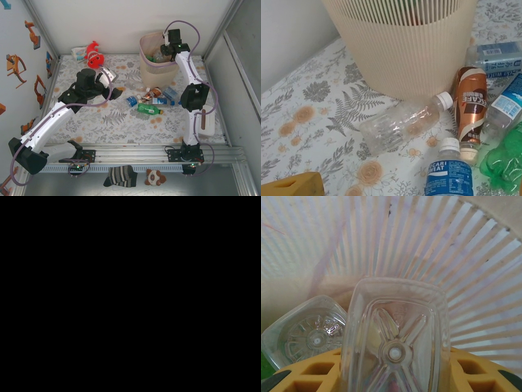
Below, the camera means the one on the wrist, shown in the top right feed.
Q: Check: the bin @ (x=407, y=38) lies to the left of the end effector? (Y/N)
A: Y.
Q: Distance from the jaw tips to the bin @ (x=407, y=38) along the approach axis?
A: 251 mm.
